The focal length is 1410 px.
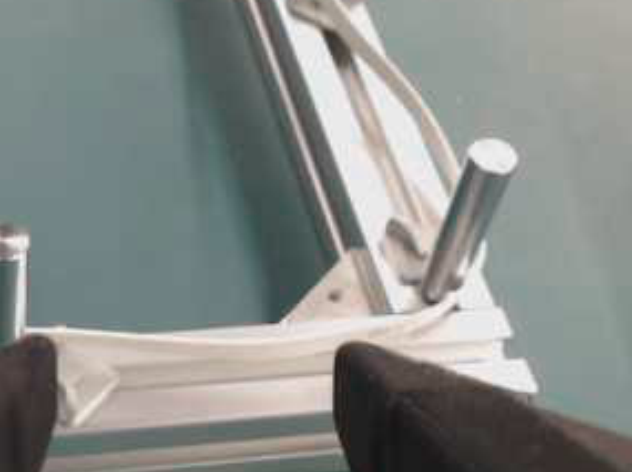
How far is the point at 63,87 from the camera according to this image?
1.558ft

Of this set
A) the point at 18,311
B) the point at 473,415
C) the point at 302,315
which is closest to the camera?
the point at 473,415

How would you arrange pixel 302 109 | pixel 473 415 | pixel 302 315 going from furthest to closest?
1. pixel 302 109
2. pixel 302 315
3. pixel 473 415

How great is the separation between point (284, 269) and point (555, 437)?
0.32 m

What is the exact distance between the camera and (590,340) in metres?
0.43

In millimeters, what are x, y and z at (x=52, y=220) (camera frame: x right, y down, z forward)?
(-81, -5, 429)

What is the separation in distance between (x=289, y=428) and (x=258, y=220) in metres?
0.10

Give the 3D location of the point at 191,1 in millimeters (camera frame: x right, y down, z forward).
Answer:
(-46, -86, 523)

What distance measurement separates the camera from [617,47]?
21.58 inches

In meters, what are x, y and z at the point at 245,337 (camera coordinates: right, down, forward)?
(-0.018, 0.026, 0.367)

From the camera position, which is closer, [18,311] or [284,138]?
[18,311]

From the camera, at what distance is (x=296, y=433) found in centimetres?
36.2

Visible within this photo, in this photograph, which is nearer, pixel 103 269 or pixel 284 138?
pixel 103 269

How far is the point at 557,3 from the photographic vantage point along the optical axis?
0.56 metres

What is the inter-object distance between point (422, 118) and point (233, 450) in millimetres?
141

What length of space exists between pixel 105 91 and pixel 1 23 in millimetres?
50

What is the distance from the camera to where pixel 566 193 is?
1.583 feet

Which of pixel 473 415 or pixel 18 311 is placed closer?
pixel 473 415

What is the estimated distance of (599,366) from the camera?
1.404ft

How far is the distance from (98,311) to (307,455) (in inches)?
3.13

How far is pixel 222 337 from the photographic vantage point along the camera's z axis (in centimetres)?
36.5

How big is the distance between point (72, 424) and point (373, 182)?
13.5cm

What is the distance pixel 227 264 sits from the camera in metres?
0.43
